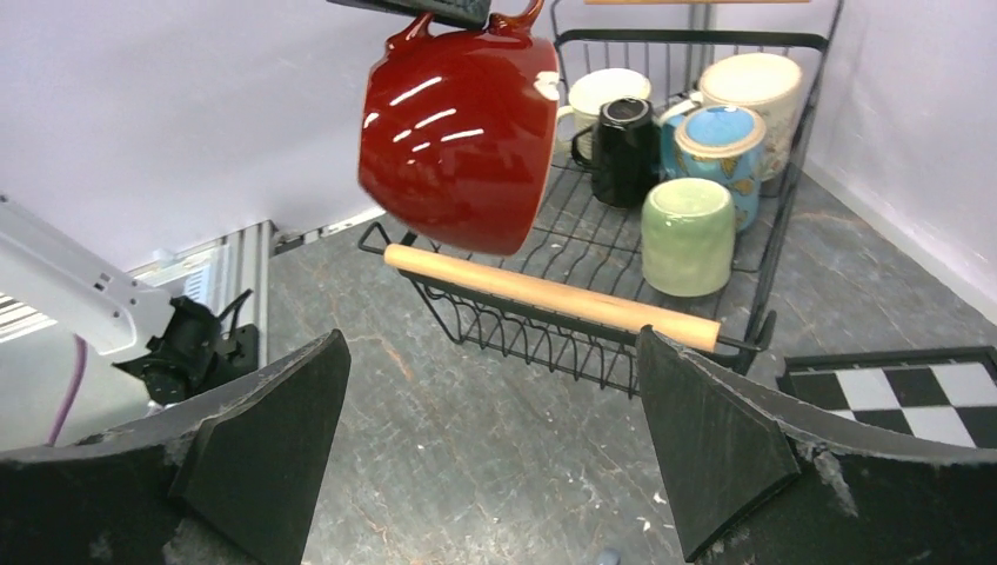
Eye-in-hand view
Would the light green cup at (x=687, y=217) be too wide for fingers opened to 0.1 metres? Nope.
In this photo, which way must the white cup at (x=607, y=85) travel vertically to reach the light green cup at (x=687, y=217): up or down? Down.
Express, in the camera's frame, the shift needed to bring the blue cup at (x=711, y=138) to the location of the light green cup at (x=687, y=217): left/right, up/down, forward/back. Left 0.04 metres, down 0.08 metres, back 0.04 metres.
